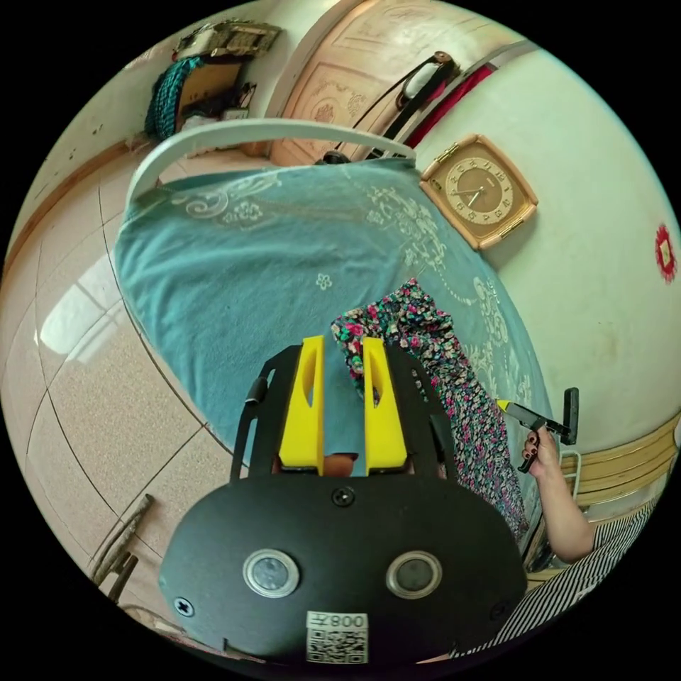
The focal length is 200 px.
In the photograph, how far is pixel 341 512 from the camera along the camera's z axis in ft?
0.142

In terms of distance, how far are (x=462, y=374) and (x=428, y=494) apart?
405mm

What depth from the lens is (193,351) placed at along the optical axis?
0.650 feet

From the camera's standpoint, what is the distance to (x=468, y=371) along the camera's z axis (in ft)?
1.278

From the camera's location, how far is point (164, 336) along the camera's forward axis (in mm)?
185

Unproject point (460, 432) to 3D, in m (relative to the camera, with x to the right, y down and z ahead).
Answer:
(0.249, 0.181, 0.355)

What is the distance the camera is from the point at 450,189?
2.134ft

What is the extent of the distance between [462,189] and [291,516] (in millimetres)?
1099

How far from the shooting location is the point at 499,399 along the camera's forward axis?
508 mm

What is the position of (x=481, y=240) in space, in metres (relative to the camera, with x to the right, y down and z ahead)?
(0.626, -0.479, 0.696)

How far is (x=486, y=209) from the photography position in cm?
62.3

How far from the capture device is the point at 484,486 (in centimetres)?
35.0

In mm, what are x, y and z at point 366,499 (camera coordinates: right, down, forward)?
(7, 43, 46)

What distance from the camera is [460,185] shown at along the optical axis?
2.036 feet
